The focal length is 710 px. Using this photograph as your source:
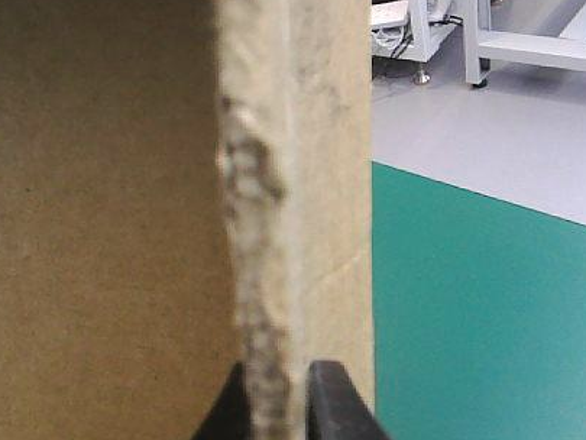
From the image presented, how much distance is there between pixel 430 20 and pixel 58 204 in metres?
2.529

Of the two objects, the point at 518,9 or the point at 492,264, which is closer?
the point at 492,264

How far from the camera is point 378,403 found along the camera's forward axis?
2.071 ft

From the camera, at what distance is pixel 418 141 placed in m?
2.231

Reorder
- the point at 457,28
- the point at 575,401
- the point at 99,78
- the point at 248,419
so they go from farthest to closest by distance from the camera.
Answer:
the point at 457,28 > the point at 575,401 > the point at 99,78 > the point at 248,419

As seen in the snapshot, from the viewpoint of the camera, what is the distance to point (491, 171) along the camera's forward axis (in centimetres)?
203.6

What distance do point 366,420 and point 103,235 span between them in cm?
13.4

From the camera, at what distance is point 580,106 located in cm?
219.4

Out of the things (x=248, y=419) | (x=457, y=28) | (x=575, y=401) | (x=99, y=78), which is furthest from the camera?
(x=457, y=28)

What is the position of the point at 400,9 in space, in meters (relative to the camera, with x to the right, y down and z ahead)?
(0.385, -0.759, 2.595)

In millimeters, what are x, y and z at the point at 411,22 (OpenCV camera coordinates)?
(413, -689, 2512)

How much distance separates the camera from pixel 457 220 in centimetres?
79.2

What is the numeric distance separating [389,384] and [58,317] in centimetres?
46.4

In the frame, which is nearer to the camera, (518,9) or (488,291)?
(488,291)

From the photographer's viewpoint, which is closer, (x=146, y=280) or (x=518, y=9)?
(x=146, y=280)

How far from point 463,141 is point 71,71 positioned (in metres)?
2.076

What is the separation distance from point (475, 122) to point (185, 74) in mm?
2151

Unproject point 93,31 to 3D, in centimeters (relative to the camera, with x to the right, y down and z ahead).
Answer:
(-5.4, -5.1, 19.2)

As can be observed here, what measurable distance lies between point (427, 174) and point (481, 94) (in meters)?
0.446

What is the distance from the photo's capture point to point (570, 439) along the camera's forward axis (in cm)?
57.3

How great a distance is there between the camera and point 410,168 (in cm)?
212.6

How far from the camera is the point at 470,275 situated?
725 millimetres

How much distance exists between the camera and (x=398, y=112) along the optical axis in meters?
2.388
